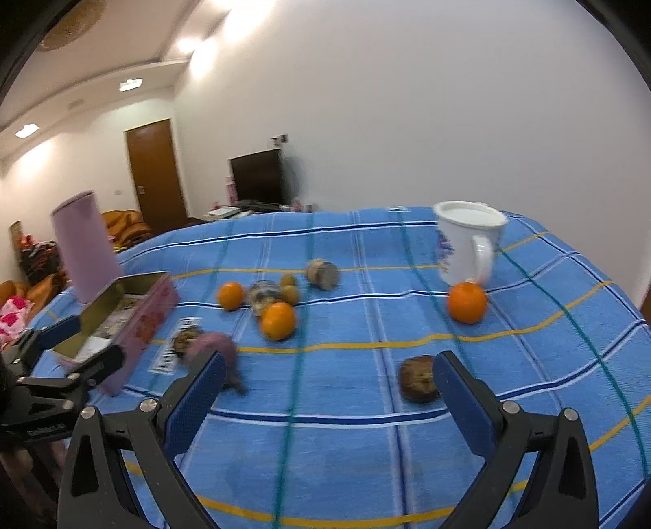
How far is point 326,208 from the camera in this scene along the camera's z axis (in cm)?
169.8

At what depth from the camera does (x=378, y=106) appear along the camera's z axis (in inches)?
43.02

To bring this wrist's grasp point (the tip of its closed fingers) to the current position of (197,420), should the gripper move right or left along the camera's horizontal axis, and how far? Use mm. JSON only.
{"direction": "left", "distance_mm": 50}

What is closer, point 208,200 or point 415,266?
point 415,266

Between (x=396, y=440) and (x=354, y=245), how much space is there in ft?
0.965

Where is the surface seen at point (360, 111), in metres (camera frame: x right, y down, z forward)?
(0.182, -0.960, 1.175)

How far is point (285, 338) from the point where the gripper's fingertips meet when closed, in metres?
0.130

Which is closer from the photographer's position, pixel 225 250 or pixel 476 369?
pixel 476 369

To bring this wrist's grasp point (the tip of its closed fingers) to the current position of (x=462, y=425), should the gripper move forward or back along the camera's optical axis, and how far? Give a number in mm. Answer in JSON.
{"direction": "back", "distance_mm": 58}

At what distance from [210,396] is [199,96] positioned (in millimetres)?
3622

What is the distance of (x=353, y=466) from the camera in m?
0.130

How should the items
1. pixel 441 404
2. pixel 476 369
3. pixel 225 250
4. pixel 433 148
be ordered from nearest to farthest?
pixel 441 404 → pixel 476 369 → pixel 225 250 → pixel 433 148

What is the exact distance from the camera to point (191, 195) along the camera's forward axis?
11.762 ft

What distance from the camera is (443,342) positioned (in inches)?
8.37

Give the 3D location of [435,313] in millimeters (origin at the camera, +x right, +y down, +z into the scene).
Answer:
(115, 35, 251)

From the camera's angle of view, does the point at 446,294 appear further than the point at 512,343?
Yes

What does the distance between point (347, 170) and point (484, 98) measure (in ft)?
3.049

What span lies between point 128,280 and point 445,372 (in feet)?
1.513

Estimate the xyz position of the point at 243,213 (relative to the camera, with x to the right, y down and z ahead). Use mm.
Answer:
(-758, -592, 2073)

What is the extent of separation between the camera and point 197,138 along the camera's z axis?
8.768 feet

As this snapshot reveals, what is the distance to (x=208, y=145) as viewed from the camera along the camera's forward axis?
2.509 m

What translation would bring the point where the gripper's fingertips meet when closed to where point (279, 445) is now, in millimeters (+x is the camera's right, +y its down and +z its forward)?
(-35, 79, 16)

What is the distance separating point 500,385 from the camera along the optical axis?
161 millimetres

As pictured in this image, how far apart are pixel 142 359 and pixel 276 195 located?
177.1cm

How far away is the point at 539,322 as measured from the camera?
204 mm

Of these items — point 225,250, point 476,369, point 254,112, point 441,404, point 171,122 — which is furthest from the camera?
point 171,122

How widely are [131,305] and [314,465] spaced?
387 millimetres
